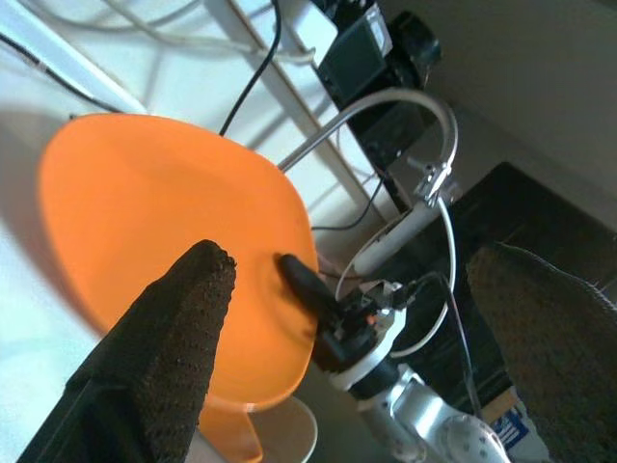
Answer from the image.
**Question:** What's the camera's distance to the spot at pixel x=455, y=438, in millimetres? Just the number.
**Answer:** 326

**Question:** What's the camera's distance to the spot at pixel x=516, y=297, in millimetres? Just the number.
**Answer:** 83

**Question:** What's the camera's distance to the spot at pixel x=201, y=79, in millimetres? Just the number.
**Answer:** 515

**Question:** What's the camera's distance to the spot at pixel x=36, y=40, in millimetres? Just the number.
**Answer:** 391

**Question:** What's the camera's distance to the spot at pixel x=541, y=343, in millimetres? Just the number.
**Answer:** 75

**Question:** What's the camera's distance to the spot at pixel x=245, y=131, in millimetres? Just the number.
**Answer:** 604

